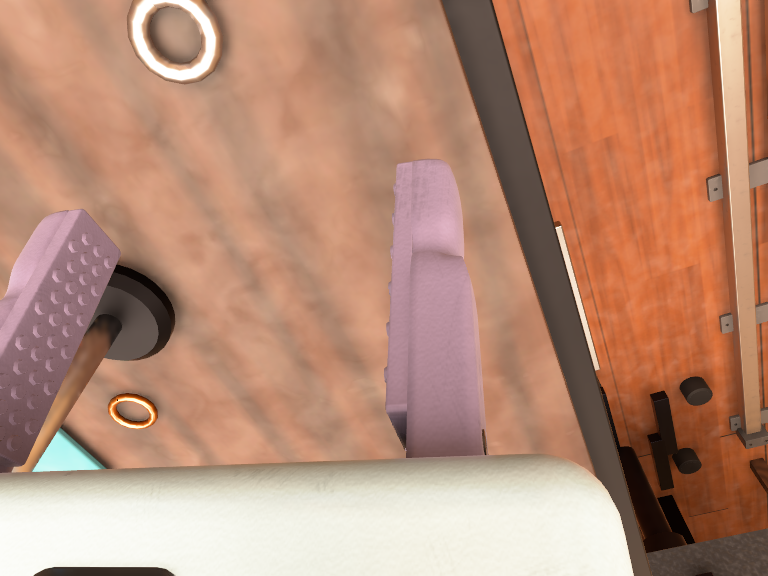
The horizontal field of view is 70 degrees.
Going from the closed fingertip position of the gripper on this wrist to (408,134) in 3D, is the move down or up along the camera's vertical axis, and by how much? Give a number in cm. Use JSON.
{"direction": "up", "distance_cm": 6.0}

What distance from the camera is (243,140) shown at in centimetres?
28.8

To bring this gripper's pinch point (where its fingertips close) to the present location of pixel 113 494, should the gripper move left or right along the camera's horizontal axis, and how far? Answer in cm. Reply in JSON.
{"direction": "left", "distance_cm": 3.5}

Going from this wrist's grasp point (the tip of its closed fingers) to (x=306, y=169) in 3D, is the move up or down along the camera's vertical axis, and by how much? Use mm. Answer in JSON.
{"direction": "up", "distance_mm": 44}

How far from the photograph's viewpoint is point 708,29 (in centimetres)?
102.9

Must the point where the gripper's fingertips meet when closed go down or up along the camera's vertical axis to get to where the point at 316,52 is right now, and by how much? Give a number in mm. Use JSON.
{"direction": "up", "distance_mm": 93}

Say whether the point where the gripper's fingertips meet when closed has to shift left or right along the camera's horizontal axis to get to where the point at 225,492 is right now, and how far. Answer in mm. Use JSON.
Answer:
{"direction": "left", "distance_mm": 21}

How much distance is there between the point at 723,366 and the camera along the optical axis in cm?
152.6

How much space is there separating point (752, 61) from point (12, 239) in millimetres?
1269

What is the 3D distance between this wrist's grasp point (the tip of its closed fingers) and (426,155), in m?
0.18

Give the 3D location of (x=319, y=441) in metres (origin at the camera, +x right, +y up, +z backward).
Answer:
(-0.050, -0.119, -0.425)

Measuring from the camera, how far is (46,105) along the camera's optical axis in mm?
278

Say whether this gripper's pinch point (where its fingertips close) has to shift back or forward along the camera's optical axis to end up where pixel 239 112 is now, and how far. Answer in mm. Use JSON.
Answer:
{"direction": "forward", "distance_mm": 162}

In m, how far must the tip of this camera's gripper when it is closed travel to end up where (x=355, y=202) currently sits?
0.19

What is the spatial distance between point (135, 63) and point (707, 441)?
192.5cm

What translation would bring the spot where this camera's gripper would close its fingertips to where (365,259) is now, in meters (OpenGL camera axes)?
(-0.015, -0.003, -0.213)

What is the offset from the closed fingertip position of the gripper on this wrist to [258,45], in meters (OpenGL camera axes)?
(-0.064, 0.096, -0.144)

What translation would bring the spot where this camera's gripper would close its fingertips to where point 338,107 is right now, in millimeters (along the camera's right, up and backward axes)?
(-27, 71, -161)

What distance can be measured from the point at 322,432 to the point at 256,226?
18.0 centimetres

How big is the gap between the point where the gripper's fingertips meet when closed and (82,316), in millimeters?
75
